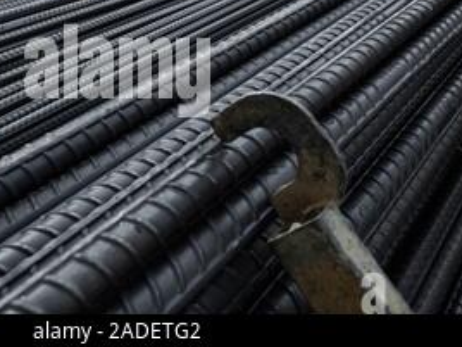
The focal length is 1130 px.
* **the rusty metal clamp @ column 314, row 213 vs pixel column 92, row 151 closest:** rusty metal clamp @ column 314, row 213
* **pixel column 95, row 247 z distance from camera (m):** 0.710
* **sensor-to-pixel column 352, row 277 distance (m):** 0.730
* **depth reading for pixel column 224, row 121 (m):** 0.814
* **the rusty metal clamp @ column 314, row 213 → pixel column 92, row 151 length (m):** 0.197
